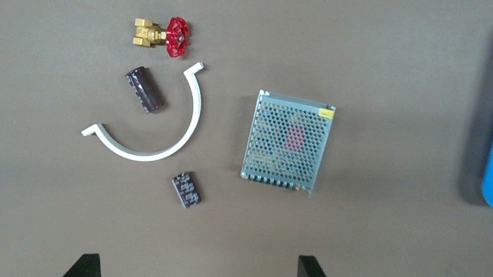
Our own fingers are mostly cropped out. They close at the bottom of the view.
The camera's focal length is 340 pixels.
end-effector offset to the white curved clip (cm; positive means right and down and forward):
[-16.5, -6.1, +31.8]
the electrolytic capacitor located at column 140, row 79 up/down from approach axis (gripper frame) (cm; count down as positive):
-12.9
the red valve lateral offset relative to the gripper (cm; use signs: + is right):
-4.4
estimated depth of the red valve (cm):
42.6
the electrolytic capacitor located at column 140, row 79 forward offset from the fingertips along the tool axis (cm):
30.4
